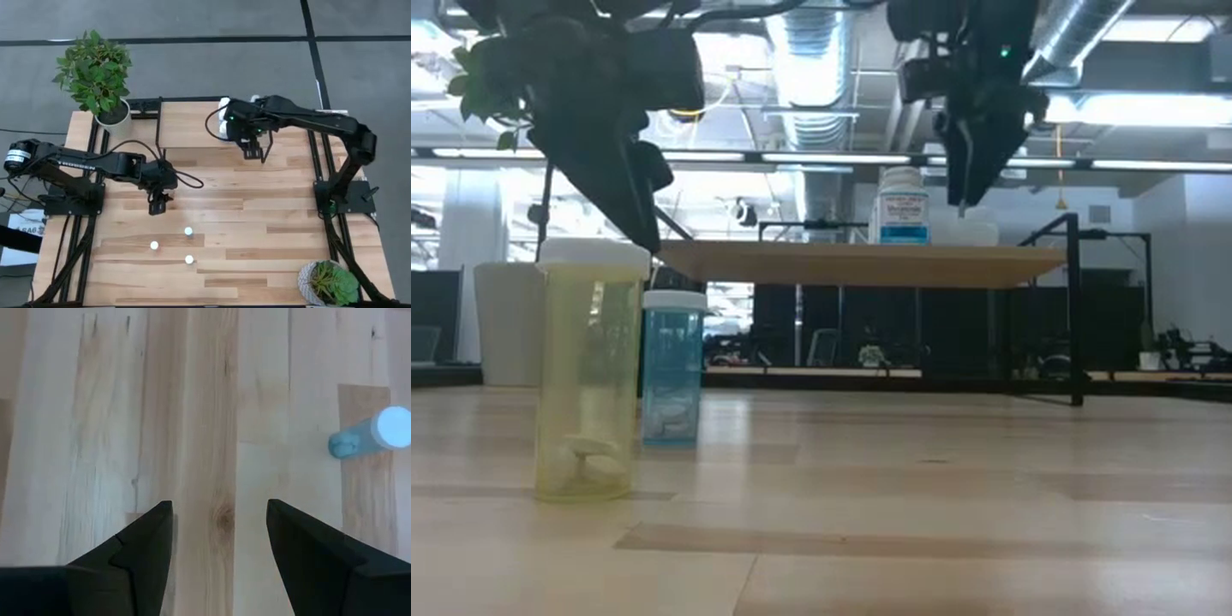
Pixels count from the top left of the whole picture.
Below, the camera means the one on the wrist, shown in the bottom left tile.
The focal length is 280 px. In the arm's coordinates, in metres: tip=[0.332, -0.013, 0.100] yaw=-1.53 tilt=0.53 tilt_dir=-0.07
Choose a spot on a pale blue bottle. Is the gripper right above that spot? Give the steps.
Pale blue bottle: pixel (371, 434)
Where the gripper would land: (198, 514)
Error right in the picture ≈ 0.107 m
Error up in the picture ≈ 0.051 m
Picture right, in the arm's axes = (cos(yaw), sin(yaw)) = (cos(-1.53), sin(-1.53)) = (0.041, -0.999)
Picture up, in the arm's axes = (-sin(yaw), cos(yaw)) = (0.999, 0.041)
Move = error right × picture right + error up × picture up = 0.107 × (0.041, -0.999) + 0.051 × (0.999, 0.041) = (0.055, -0.105) m
Goal = tip + move = (0.332, -0.013) + (0.055, -0.105) = (0.387, -0.118) m
Distance to move = √(0.055² + (-0.105)²) = 0.119 m
Lined up (within 0.02 m)? 0.119 ≥ 0.02, so no
